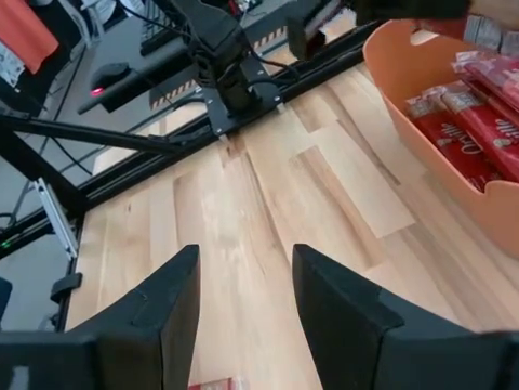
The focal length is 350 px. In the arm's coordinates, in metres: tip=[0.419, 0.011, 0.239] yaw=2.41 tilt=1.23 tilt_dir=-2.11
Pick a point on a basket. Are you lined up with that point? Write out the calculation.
Basket: at (516, 211)
Spot straight below the gripper: below the image
Offset right in the image ≈ 0.131 m
Offset up in the image ≈ 0.097 m
Image right, in the arm's axes = (cos(yaw), sin(yaw)) = (cos(2.41), sin(2.41)) = (-0.744, 0.668)
Image up, in the arm's axes = (-sin(yaw), cos(yaw)) = (-0.668, -0.744)
Move = offset right × image right + offset up × image up = 0.131 × (-0.744, 0.668) + 0.097 × (-0.668, -0.744) = (-0.162, 0.015) m
New position = tip + move = (0.419, 0.011) + (-0.162, 0.015) = (0.257, 0.026) m
Distance to move = √((-0.162)² + 0.015²) = 0.163 m
Lined up (within 0.02 m)? 0.163 ≥ 0.02, so no
